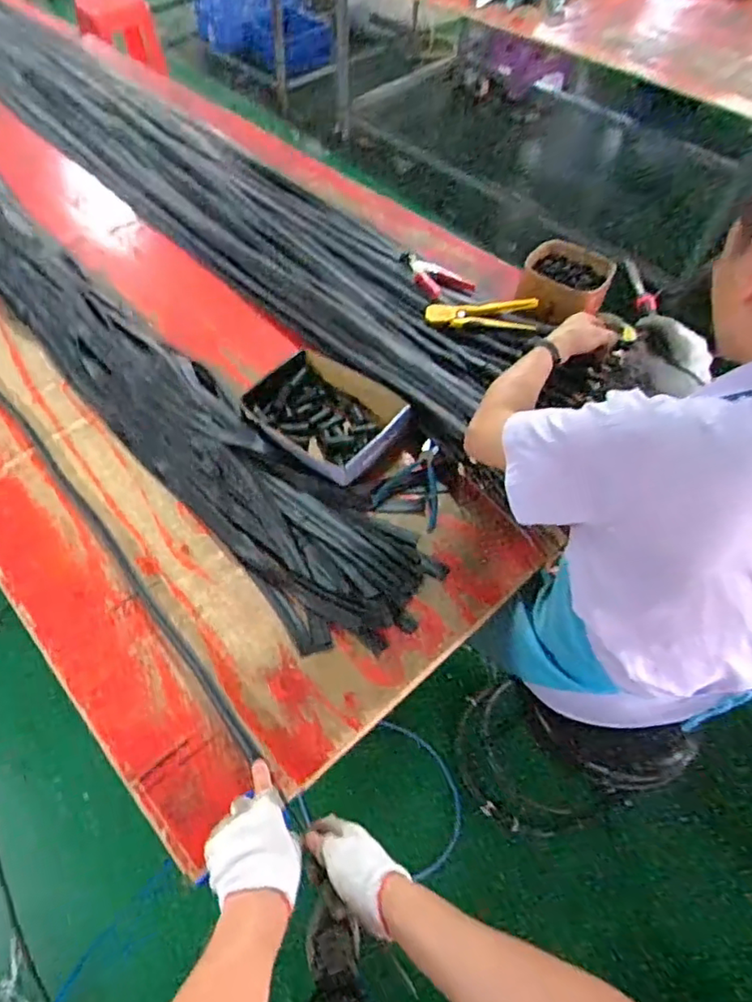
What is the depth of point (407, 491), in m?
0.956
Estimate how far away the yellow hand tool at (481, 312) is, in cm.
112.6
